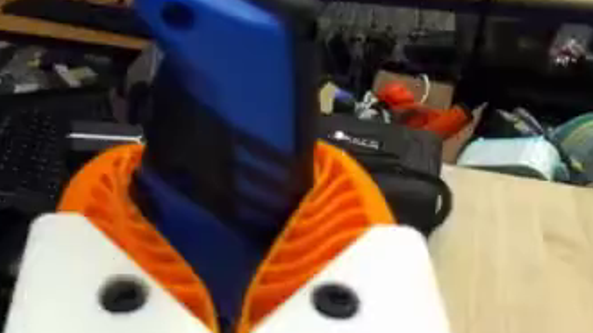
Camera-wise, the point at (81, 25) or the point at (550, 102), which is closer?
the point at (81, 25)
Taking depth into account, what's the distance between the point at (579, 95) and the point at (81, 25)?
approximately 1.52 m
Give the depth of the point at (513, 22) relative to the camera.
approximately 2.60 m
